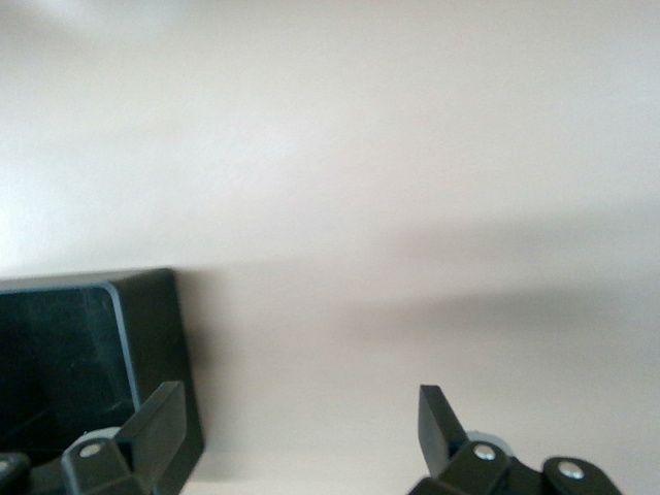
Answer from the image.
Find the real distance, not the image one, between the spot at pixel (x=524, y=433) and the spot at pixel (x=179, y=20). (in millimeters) about 506 mm
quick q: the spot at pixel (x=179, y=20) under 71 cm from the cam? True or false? true
